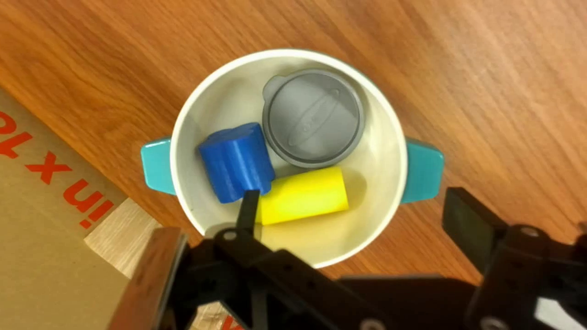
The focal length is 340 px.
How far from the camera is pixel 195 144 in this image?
0.197m

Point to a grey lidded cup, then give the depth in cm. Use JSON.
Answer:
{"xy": [314, 119], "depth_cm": 21.9}

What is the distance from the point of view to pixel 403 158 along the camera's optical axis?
0.170 metres

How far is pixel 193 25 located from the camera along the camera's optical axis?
0.705ft

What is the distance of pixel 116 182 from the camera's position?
261 mm

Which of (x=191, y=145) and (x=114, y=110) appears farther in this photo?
(x=114, y=110)

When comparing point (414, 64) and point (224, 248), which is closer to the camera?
point (224, 248)

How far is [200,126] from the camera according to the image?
0.196m

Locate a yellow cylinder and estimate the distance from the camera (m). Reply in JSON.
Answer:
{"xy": [305, 195], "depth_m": 0.212}

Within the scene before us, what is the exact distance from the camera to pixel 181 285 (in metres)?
0.102

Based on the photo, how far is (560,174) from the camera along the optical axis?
0.229m

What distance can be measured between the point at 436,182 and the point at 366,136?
0.055 metres

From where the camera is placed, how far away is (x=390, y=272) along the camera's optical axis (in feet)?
0.888

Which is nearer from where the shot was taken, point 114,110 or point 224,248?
point 224,248

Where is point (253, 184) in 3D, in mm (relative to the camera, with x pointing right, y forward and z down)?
(-24, 206, 12)

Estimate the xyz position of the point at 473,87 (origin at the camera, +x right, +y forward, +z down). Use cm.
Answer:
(11.4, 21.3, -4.9)

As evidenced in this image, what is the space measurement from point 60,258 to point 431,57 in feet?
0.920

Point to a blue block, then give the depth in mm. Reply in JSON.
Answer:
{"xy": [236, 161], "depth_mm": 200}

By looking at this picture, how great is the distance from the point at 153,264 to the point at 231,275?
25 mm

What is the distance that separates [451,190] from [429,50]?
0.099 meters
